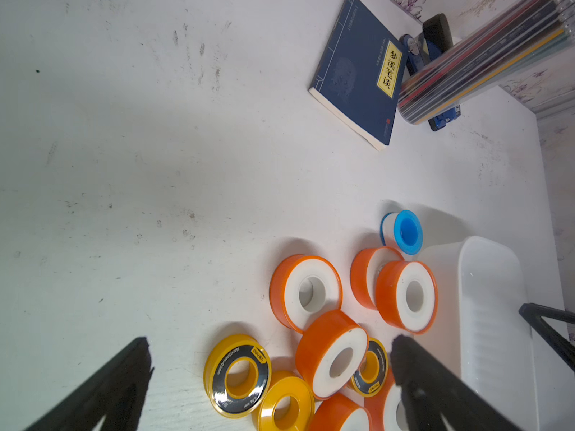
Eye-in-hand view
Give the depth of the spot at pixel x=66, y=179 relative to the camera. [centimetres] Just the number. 17.5
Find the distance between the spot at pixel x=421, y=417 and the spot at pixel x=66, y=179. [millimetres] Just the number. 246
